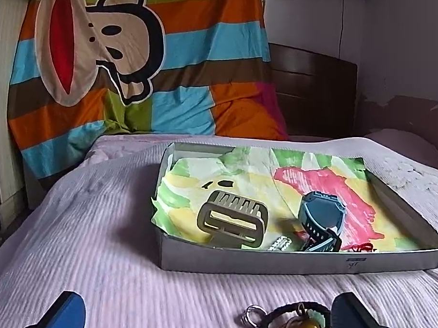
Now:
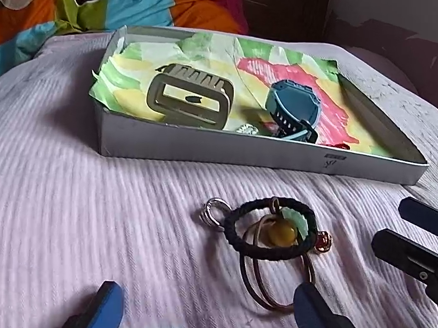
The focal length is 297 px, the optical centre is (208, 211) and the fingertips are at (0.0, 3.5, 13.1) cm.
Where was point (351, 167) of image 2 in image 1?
[372, 265]
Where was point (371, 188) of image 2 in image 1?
[391, 280]
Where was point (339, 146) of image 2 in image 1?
[363, 245]
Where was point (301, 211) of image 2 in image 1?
[322, 312]
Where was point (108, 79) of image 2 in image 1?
[163, 201]
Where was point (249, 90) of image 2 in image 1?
[284, 201]
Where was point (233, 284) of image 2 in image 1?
out of view
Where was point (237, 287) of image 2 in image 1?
out of view
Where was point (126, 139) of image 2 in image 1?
[181, 257]
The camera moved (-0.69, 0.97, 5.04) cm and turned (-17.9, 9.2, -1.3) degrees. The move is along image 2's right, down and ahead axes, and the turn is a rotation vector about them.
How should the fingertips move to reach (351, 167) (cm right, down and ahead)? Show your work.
Same point in image 1: (372, 265)
Lens distortion: too large to triangulate
Depth ≈ 23.7 cm
Right of the camera ≈ 12.5 cm
Down from the camera ≈ -3.9 cm
Offset = (right, down, depth) − fingertips = (12.5, -3.9, 23.7) − (0.0, 3.5, 13.1) = (12.5, -7.4, 10.6) cm
If I closed now, would that point be between the fingertips? no
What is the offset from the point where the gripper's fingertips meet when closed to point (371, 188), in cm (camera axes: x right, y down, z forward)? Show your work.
Same point in image 1: (391, 280)
Lens distortion: too large to triangulate
Depth ≈ 24.2 cm
Right of the camera ≈ 14.9 cm
Down from the camera ≈ -2.1 cm
Offset = (right, down, depth) − fingertips = (14.9, -2.1, 24.2) − (0.0, 3.5, 13.1) = (14.9, -5.6, 11.1) cm
If I closed now, would that point be between the fingertips? no
